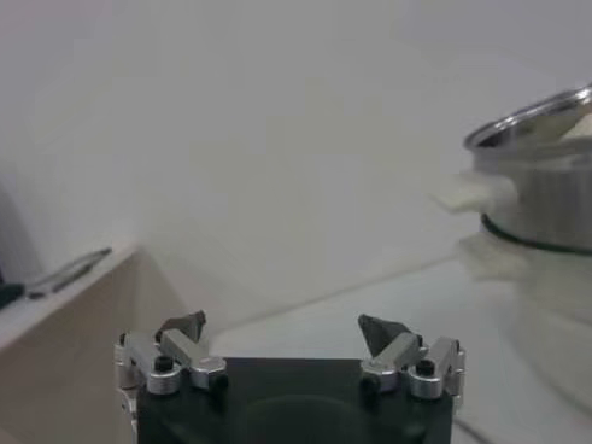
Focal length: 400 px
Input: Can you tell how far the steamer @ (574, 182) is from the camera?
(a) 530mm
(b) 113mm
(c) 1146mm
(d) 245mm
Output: (d) 245mm
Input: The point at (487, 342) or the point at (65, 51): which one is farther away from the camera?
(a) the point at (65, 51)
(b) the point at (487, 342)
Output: (a) the point at (65, 51)
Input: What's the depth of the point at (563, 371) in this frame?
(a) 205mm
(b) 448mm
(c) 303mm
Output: (c) 303mm
